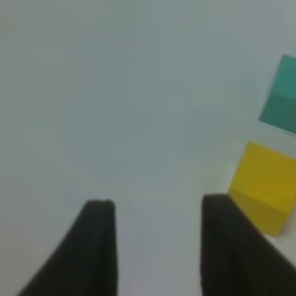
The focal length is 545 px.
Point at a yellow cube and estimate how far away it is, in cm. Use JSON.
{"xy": [266, 185], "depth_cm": 36.1}
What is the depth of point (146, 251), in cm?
36.4
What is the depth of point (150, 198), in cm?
38.8
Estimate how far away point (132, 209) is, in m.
0.381
